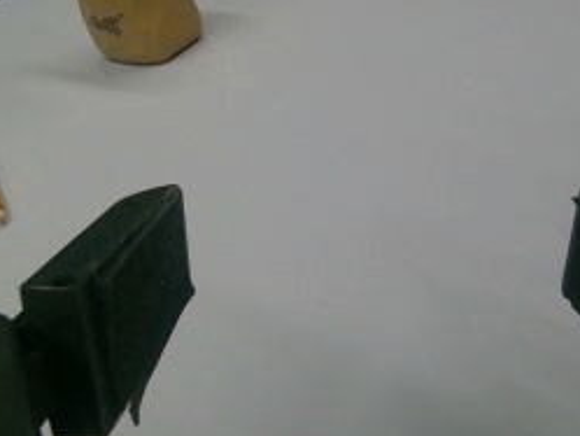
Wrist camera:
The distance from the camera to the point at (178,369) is 18 cm.
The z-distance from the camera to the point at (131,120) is 32 cm.
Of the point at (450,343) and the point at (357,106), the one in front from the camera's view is the point at (450,343).
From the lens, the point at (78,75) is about 38 cm away.
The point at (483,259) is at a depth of 18 cm.
